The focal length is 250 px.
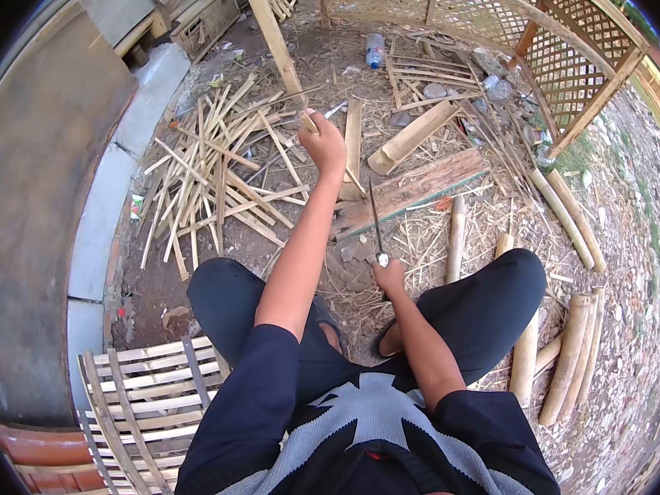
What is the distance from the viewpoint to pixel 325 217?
383 millimetres

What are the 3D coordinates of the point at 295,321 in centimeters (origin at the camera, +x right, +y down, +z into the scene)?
(-4.9, 10.3, 34.0)

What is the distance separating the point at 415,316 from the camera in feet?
1.521

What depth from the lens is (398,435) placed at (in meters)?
0.242

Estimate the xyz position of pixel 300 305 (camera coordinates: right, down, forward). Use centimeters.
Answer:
(-4.3, 8.1, 35.1)

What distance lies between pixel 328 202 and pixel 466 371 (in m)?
0.396

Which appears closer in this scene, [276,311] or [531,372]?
[276,311]

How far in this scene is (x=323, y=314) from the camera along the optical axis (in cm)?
71.3

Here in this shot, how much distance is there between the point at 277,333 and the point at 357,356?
1.567 feet

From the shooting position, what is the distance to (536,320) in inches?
24.00

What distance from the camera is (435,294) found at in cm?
56.1

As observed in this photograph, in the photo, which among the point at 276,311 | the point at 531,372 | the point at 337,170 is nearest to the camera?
the point at 276,311

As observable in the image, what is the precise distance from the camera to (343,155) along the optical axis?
388 millimetres

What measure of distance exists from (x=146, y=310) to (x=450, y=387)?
99.7 centimetres

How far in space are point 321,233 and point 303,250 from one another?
4.0 centimetres

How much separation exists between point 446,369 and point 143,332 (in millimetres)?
1017

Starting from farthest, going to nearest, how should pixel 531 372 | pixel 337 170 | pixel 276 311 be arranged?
1. pixel 531 372
2. pixel 337 170
3. pixel 276 311

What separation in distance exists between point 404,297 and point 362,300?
10.46 inches

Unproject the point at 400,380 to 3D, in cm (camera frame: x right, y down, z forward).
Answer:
(14.0, 26.5, 44.1)

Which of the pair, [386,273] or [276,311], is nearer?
[276,311]

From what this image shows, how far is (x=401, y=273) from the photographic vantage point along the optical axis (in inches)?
23.40

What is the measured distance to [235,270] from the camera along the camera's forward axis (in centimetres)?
36.7
